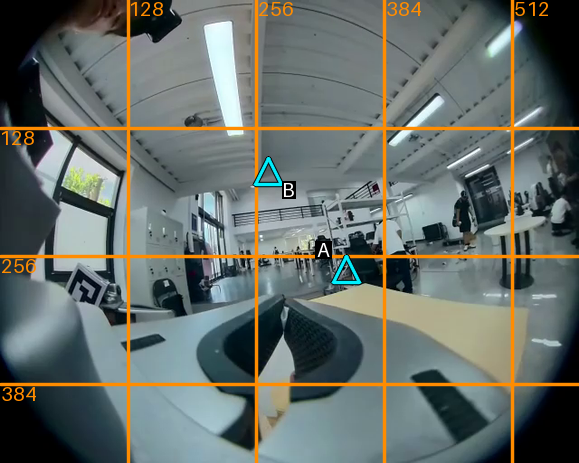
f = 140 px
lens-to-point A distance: 2.58 m.
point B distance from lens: 2.64 m.
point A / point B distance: 2.56 m.
